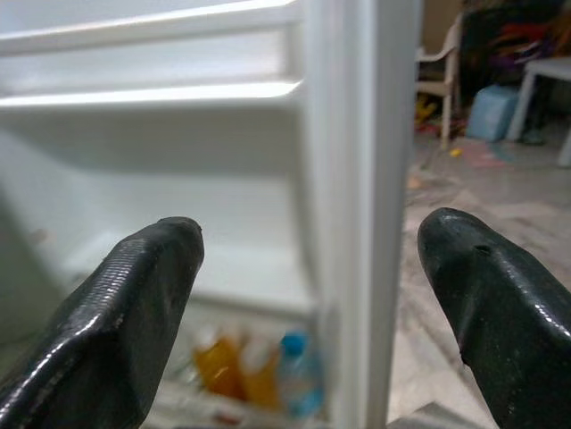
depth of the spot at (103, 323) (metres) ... 0.057
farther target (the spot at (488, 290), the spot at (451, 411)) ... spot at (451, 411)
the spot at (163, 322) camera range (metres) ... 0.075
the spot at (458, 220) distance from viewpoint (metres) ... 0.089
